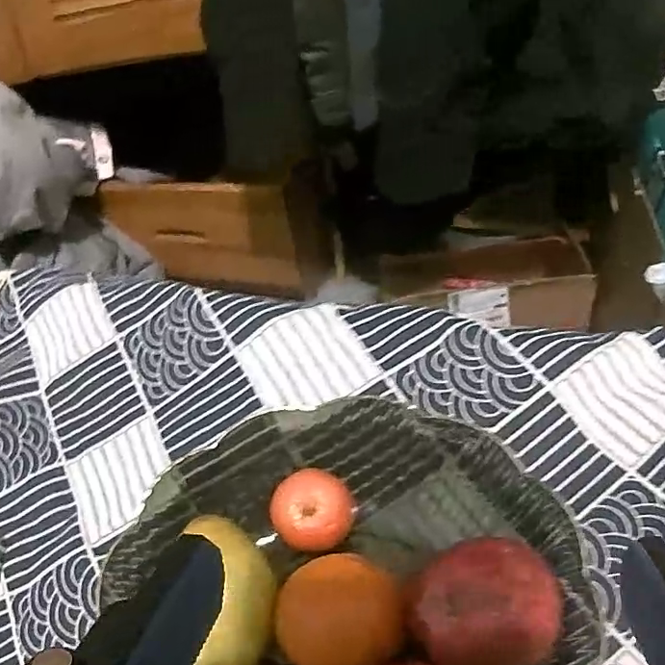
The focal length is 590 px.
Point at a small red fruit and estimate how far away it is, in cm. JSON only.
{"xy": [313, 508], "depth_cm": 29.6}
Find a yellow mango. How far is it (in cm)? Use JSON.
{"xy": [245, 600], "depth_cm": 25.5}
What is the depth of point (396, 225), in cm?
81.4
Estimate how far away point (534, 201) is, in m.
0.850
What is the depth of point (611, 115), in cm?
55.1
